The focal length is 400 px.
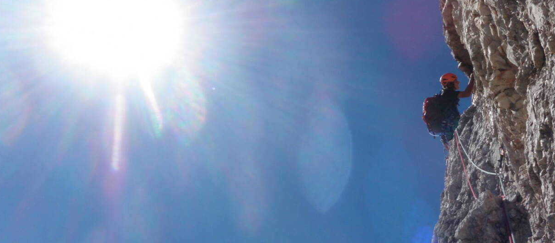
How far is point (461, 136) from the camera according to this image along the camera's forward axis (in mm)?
13445

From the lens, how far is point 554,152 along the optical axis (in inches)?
176

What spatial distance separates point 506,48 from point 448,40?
3220 mm

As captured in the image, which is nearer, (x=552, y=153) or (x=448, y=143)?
(x=552, y=153)

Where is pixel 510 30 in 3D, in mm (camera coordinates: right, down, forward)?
(3221, -1232, 5140)

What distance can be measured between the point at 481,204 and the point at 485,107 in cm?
201

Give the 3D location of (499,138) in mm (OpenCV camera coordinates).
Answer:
(4153, 317, 6951)

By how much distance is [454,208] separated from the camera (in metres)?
11.2

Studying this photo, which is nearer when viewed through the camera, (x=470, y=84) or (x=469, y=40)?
(x=469, y=40)

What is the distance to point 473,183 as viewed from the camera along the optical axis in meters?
10.2

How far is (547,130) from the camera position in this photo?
460 centimetres

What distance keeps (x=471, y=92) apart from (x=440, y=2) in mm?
2343

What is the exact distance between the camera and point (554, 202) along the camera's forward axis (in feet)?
15.1

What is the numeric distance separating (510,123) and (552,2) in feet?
8.63

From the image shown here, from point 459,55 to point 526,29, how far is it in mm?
3819

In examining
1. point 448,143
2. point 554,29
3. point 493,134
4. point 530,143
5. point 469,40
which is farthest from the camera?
point 448,143

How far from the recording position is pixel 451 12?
8.14 meters

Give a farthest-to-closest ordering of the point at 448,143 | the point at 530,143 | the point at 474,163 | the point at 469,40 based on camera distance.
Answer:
the point at 448,143, the point at 474,163, the point at 469,40, the point at 530,143

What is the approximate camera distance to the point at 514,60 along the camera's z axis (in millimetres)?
5275

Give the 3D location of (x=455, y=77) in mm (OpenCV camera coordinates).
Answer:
(4989, -1194, 10481)

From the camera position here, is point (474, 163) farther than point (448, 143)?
No

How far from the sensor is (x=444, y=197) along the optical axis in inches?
510

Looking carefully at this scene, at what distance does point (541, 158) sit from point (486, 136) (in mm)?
6132
